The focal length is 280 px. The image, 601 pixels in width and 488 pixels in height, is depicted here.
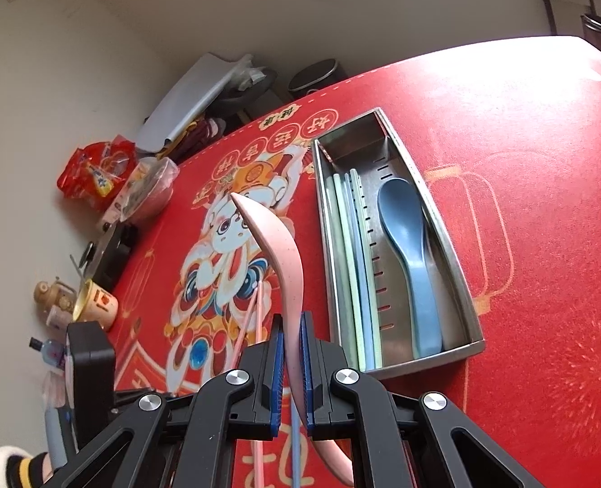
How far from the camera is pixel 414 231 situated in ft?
0.670

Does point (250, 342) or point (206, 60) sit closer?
point (250, 342)

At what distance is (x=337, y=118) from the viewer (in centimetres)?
40.7

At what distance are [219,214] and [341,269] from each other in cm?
27.7

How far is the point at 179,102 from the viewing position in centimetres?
94.3

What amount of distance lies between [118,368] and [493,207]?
57.9 centimetres

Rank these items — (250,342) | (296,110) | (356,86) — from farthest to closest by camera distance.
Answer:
(296,110), (356,86), (250,342)

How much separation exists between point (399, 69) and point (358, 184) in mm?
287

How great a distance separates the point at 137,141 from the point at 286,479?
3.733ft

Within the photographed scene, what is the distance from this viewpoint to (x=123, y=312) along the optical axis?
470mm

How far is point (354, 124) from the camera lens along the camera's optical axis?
1.017ft

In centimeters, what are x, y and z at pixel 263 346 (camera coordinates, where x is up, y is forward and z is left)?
(-3.6, 9.4, 1.3)

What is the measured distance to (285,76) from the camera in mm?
1125

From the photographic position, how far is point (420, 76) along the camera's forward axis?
1.169ft

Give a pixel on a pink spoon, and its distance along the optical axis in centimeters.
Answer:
(283,251), 11.5 centimeters

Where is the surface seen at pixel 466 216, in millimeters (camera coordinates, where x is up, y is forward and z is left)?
(25, 210, -143)

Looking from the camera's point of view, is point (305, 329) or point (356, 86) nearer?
point (305, 329)

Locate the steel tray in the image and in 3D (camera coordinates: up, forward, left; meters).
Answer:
(459, 283), at (-0.023, 0.151, -0.098)

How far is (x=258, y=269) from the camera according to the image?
12.41 inches
